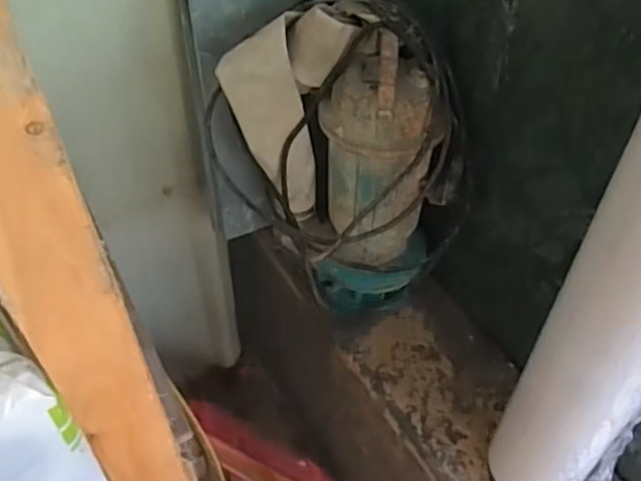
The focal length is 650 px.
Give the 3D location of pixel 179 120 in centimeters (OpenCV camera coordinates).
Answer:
(-20.8, -17.9, 98.2)

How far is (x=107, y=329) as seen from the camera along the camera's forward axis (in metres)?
0.459

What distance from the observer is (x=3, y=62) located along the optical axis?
0.309 meters

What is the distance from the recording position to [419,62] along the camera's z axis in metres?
0.726

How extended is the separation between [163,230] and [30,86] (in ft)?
2.764

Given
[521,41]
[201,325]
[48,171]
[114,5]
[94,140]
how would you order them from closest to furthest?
[48,171], [521,41], [114,5], [94,140], [201,325]

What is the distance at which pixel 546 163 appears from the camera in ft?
2.254

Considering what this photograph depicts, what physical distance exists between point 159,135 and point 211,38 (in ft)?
0.716

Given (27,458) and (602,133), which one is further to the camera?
(602,133)

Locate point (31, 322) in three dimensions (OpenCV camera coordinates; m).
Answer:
(-0.185, 0.053, 0.431)

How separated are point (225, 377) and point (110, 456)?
86.3 centimetres

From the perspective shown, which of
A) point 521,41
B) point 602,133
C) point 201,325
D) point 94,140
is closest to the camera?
point 602,133

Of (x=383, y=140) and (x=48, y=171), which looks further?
(x=383, y=140)

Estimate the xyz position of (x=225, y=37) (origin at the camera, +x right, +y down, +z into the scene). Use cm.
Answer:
(-11.9, -25.6, 83.0)

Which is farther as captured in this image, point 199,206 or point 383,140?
point 199,206

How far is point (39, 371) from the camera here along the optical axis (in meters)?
0.475

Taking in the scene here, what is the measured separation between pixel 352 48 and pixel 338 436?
0.692m

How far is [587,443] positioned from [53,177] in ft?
1.701

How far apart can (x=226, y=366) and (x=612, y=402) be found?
100.6 centimetres

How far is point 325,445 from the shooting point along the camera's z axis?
4.035 feet

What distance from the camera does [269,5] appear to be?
82.8 centimetres

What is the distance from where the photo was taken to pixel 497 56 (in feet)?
2.347

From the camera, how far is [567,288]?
0.547m
